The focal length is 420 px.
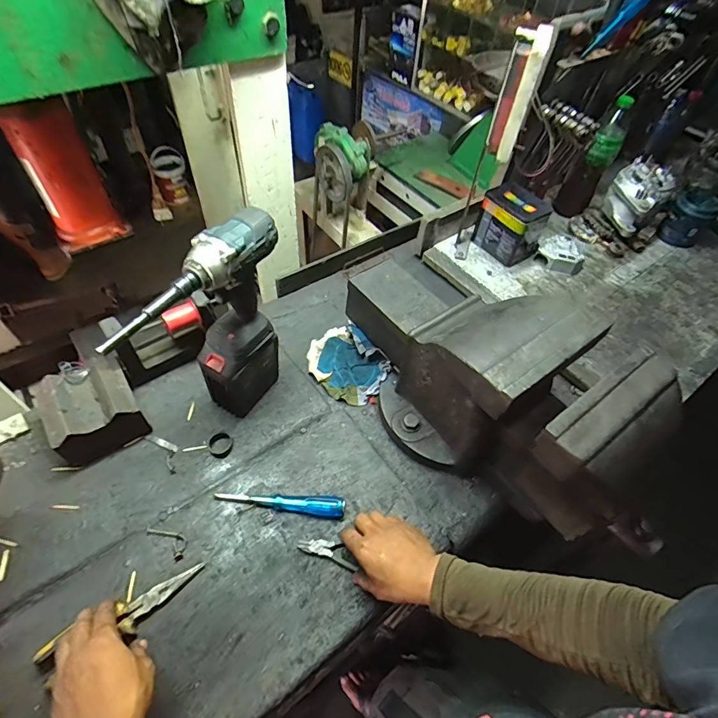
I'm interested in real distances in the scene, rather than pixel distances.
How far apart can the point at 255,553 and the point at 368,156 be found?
0.941m

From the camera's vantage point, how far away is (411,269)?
103.3 centimetres

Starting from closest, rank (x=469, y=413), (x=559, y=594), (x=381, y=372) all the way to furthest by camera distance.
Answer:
(x=559, y=594) → (x=469, y=413) → (x=381, y=372)

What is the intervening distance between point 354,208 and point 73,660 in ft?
3.811

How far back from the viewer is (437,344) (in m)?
0.560

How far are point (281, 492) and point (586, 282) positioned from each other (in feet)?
2.619

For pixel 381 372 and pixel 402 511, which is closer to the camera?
pixel 402 511

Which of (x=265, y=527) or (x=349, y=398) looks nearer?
(x=265, y=527)

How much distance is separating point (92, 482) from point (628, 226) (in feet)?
4.009

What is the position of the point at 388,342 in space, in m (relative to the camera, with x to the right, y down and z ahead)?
(0.052, -0.030, 0.737)

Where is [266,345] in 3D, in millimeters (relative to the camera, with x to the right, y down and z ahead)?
(-147, -22, 672)

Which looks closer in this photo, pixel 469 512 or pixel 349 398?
pixel 469 512

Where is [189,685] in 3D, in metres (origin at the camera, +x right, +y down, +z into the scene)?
(-0.209, 0.403, 0.519)

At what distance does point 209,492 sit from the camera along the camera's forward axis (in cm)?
65.1

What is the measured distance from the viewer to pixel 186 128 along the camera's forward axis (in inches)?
38.82

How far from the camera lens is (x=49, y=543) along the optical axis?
59.1 centimetres

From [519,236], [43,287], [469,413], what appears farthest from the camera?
[43,287]

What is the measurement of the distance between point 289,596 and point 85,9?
2.562ft

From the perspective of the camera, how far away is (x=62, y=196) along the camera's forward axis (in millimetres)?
739

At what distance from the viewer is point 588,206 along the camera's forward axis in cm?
108.4

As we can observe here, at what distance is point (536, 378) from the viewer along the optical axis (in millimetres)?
471

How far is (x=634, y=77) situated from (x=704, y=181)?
33.7 centimetres

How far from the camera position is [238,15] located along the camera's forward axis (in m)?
0.605
